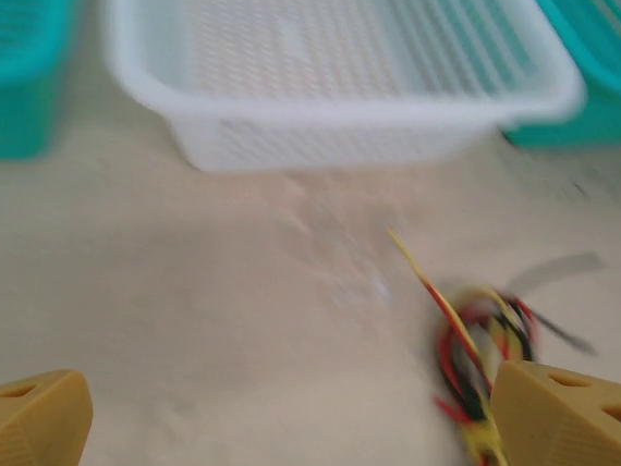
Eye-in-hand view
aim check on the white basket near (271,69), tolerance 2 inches Yes
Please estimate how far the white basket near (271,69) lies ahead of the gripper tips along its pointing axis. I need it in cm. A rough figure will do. 30 centimeters
